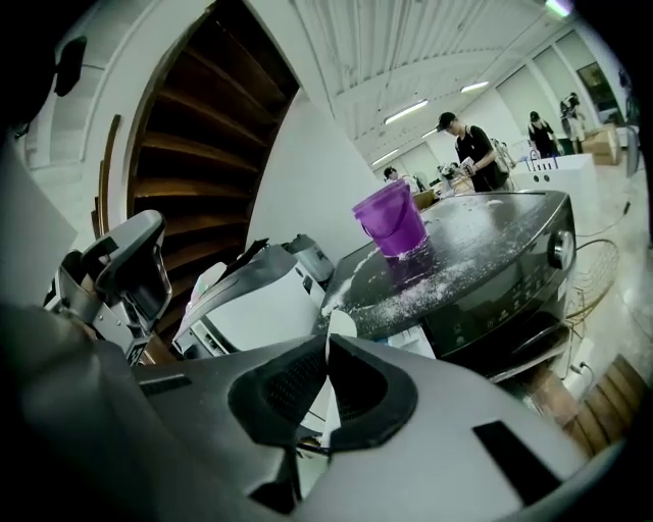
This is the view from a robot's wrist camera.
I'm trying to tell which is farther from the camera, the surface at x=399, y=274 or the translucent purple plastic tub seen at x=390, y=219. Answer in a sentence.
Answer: The translucent purple plastic tub seen at x=390, y=219 sits farther back.
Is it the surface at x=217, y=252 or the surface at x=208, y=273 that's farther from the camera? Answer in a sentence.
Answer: The surface at x=217, y=252, it's more distant.
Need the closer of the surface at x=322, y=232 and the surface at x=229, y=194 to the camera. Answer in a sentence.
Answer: The surface at x=229, y=194 sits closer.
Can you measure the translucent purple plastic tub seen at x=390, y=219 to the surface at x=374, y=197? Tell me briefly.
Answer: Just about 65mm.
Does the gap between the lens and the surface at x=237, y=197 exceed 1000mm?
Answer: Yes
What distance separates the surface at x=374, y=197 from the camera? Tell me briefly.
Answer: 334mm from the camera.
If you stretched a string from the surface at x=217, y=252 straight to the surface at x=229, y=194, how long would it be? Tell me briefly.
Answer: Just about 608mm.
